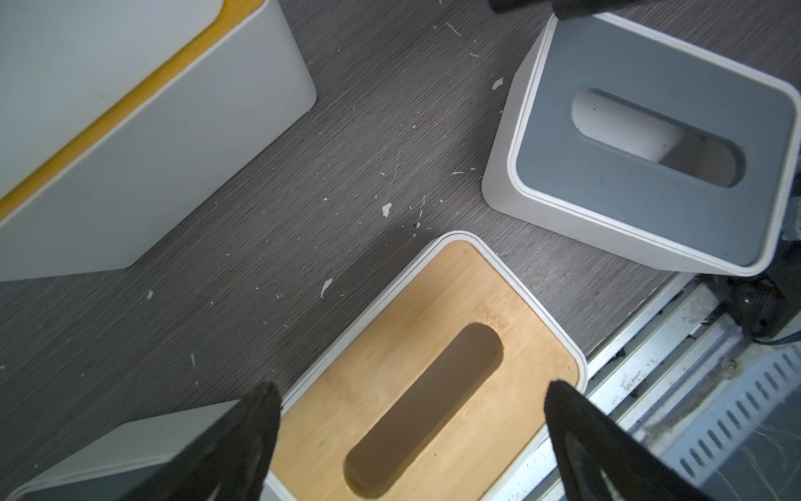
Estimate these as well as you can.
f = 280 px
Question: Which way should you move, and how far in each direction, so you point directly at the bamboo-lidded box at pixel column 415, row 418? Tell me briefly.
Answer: Shift 0.4 cm to the right and 6.7 cm down.

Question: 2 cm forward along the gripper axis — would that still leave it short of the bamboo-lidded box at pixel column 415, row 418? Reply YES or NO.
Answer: YES

